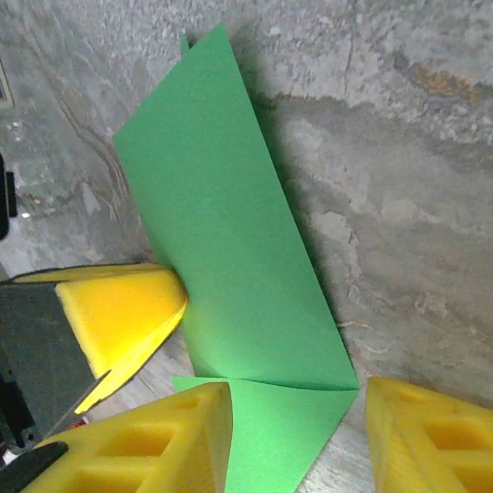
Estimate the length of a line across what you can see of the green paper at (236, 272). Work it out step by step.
Physical size ≈ 10.0 cm
Edges: (164, 79), (278, 383)
Size in the image = √((278 - 164)² + (383 - 79)²) = 325 px
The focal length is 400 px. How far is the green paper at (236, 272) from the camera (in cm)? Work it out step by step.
Depth = focal length · physical size / size in the image = 400 · 10.0 / 325 = 12.3 cm
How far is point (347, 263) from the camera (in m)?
0.098
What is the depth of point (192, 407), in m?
0.077
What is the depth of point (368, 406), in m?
0.092
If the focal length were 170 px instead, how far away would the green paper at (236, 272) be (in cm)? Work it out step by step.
Depth = focal length · physical size / size in the image = 170 · 10.0 / 325 = 5.2 cm
